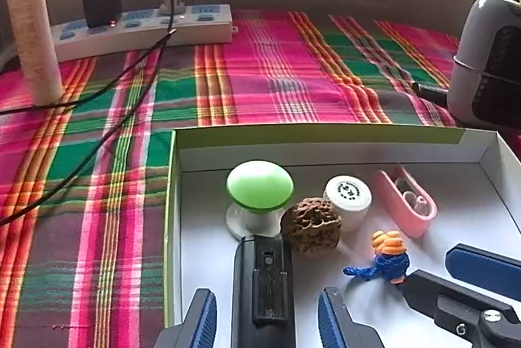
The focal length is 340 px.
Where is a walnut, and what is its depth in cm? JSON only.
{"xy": [310, 225], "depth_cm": 16.2}
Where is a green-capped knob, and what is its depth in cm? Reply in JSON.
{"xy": [259, 186], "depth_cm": 16.6}
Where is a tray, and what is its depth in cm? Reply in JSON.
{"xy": [488, 201], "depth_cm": 21.8}
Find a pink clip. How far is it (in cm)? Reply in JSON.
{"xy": [405, 201], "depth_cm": 18.6}
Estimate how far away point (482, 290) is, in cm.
17.2
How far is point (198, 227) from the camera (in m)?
0.18
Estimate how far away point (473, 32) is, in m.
0.22
